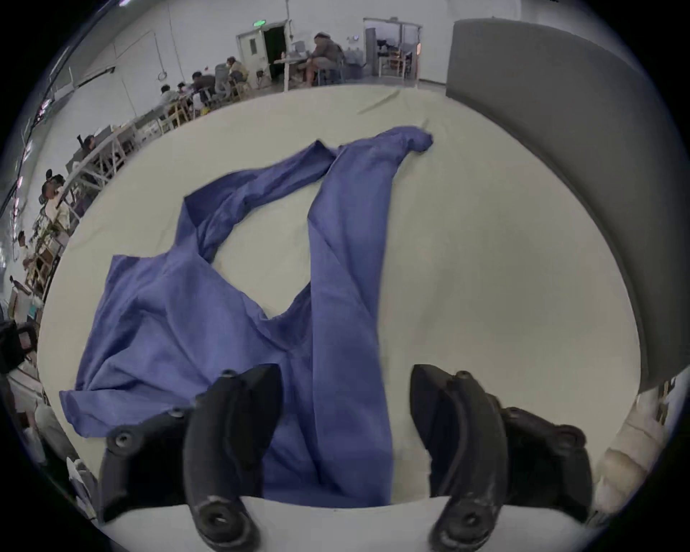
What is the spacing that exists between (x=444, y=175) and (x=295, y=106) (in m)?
0.56

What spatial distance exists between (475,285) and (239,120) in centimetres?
77.0

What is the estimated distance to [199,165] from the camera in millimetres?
326

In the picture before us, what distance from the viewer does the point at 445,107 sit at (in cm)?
52.1

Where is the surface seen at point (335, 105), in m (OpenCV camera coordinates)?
(-0.029, -0.516, 0.477)

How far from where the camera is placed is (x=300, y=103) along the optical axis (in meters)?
0.52

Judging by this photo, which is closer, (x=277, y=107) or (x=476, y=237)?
(x=476, y=237)

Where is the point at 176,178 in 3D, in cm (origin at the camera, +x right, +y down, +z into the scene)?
(-37.1, -21.5, 31.4)

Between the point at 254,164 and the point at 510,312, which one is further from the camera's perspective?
the point at 254,164

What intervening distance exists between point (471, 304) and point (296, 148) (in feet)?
1.17

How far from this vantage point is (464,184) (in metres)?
0.25

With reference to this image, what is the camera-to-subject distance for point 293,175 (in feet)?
0.80

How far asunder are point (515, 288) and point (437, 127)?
438 millimetres

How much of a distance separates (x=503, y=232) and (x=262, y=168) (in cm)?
34.9

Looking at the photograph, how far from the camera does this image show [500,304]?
0.15m

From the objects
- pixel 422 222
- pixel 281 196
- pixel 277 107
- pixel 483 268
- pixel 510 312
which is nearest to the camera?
pixel 510 312

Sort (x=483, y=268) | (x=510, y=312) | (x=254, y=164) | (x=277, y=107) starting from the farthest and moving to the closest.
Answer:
1. (x=277, y=107)
2. (x=254, y=164)
3. (x=483, y=268)
4. (x=510, y=312)

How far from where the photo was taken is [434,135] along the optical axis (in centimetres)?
34.4

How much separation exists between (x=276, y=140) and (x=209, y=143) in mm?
258

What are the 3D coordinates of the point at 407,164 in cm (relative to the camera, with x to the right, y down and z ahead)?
(9.5, -16.9, 27.1)

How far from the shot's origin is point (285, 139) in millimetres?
338

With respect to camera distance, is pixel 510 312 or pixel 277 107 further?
pixel 277 107

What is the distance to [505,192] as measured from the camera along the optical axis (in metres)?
0.24
